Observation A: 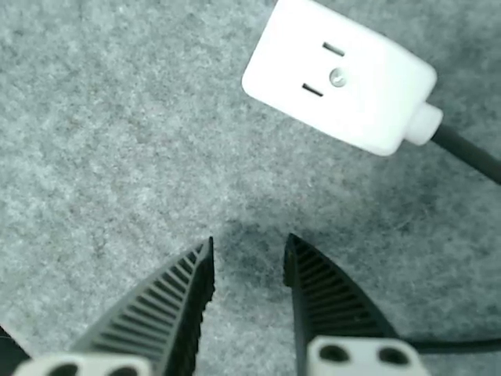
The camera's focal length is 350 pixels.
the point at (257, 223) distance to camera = 0.12 m
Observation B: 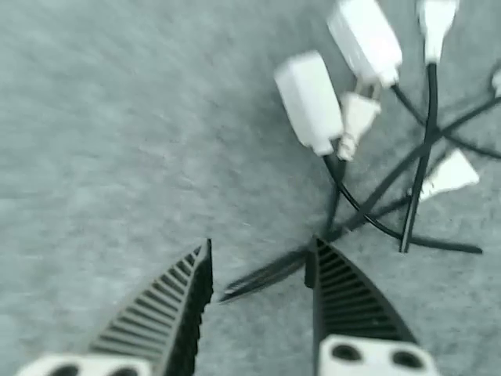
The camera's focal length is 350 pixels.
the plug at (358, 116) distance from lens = 0.22 m
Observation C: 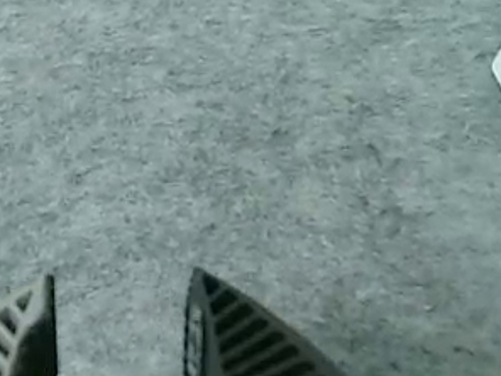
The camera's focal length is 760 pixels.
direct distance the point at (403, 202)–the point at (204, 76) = 0.09 m
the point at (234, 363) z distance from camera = 0.11 m
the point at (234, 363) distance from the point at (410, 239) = 0.14 m
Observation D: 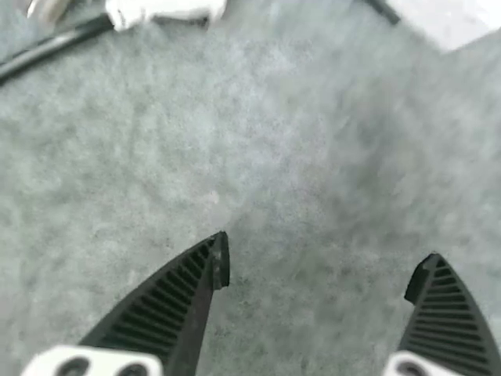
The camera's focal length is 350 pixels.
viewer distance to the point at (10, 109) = 0.12 m
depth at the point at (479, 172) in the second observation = 0.23 m
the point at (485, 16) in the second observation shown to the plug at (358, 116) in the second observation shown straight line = 0.12 m
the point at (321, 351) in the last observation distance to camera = 0.14 m
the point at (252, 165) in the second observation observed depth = 0.23 m
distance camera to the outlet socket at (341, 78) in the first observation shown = 0.09 m
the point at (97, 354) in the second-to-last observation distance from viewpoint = 0.21 m
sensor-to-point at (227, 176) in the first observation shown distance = 0.12 m
